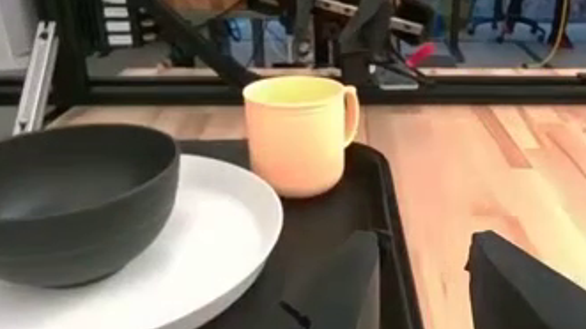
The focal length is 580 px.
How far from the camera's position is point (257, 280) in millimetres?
403

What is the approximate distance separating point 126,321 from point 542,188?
1.200 feet

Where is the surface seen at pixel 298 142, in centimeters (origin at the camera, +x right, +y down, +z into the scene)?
(0.6, -1.8, 47.2)

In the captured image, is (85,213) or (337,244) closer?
(85,213)

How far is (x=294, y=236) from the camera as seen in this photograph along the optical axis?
44.8 cm

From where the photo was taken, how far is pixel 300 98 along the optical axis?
522mm

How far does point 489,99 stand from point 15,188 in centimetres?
54.6

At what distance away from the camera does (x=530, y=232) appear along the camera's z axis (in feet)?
1.45

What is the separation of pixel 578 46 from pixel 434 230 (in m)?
4.21

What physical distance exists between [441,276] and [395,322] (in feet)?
0.26

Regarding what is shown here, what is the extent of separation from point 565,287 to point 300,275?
0.34 m

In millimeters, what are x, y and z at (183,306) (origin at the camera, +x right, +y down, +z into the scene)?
(-68, 91, 384)

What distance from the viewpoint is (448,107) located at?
0.71 meters

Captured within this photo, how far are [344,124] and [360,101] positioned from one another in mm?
233

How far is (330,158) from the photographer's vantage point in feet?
1.61

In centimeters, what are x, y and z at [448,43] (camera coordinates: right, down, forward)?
(111.0, -86.2, 397.4)

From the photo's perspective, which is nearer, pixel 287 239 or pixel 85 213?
pixel 85 213

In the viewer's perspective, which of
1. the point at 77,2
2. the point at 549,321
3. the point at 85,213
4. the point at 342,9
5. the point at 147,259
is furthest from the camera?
the point at 77,2

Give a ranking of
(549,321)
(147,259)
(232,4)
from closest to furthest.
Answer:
(549,321)
(147,259)
(232,4)

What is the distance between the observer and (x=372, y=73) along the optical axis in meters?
0.74

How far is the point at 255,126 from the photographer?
0.48m

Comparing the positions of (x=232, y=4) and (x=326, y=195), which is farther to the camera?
(x=232, y=4)

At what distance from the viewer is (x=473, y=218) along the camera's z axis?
0.47m
